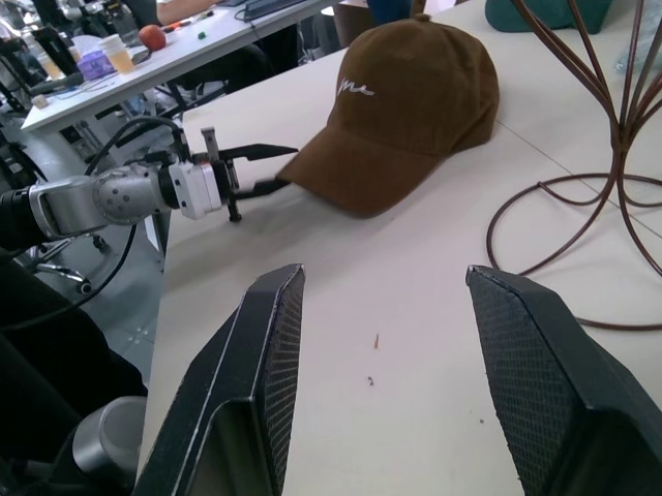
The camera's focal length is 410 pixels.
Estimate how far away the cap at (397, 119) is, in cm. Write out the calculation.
True size ≈ 15.0 cm
Edges: (337, 85), (455, 152)
Apparent size = √((455 − 337)² + (152 − 85)²) = 136 px
Distance = focal length × true size / apparent size = 410 × 15.0 / 136 = 45.2 cm
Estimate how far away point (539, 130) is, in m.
0.44
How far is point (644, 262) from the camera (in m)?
0.28
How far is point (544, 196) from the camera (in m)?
0.36
